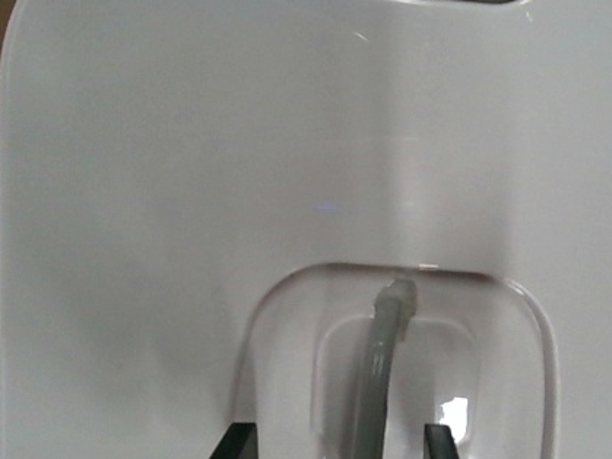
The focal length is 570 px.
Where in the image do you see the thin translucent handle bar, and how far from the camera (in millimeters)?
[377,445], 165 millimeters

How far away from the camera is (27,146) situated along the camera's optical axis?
0.548ft

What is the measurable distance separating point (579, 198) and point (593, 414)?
0.065 metres

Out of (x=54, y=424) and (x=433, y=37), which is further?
(x=54, y=424)

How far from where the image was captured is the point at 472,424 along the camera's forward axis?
0.165 metres

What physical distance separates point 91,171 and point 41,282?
0.036 meters

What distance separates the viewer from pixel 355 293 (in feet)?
0.547

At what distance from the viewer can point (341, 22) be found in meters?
0.153

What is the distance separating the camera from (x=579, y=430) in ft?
0.518

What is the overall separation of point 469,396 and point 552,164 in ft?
0.239

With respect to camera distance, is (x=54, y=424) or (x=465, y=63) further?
(x=54, y=424)

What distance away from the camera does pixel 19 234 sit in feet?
0.559

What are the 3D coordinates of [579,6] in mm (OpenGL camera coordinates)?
(73, 60, -147)

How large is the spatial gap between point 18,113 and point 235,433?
0.347 feet

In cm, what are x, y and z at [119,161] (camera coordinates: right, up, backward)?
(-5.1, 1.9, -16.5)

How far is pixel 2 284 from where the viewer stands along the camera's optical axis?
0.174m

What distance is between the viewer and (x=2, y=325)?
0.175 m
